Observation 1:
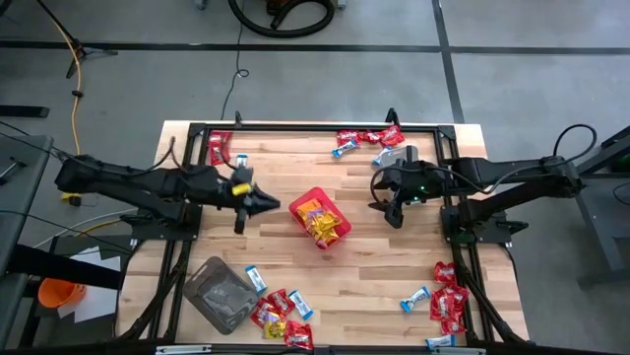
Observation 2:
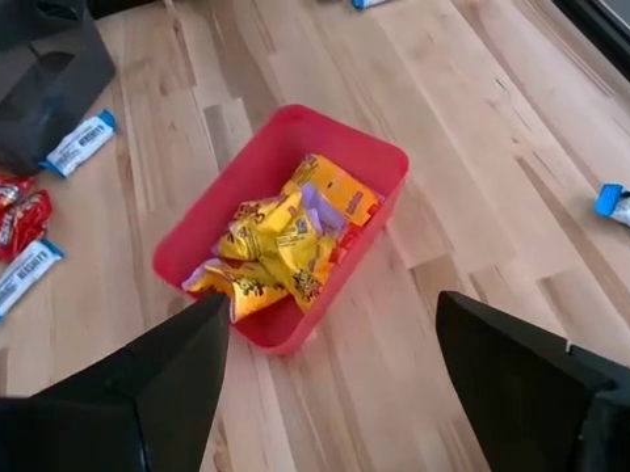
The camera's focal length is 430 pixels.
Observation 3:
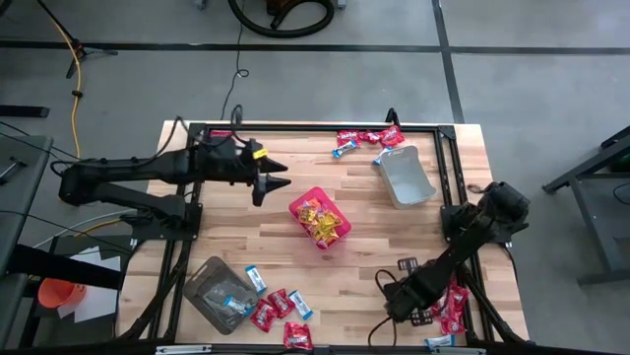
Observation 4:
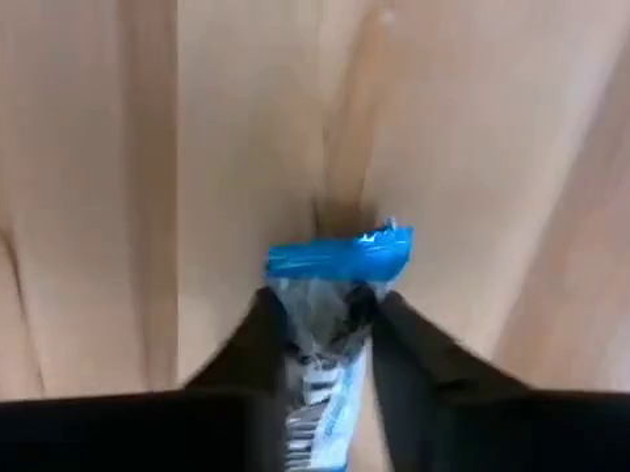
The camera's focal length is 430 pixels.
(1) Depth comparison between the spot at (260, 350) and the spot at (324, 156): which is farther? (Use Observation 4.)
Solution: spot at (324, 156)
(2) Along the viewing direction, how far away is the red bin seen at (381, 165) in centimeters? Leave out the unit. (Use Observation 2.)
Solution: 35.6
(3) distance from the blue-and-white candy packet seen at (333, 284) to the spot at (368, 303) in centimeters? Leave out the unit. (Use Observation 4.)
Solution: 0.9
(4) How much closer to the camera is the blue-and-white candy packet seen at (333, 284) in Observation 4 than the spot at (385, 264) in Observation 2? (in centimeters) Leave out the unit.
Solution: 26.8
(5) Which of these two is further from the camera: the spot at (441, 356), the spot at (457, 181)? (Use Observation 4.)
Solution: spot at (457, 181)
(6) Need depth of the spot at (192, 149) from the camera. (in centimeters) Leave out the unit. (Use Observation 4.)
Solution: 9.8
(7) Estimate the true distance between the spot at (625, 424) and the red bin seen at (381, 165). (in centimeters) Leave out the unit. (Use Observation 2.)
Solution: 31.4
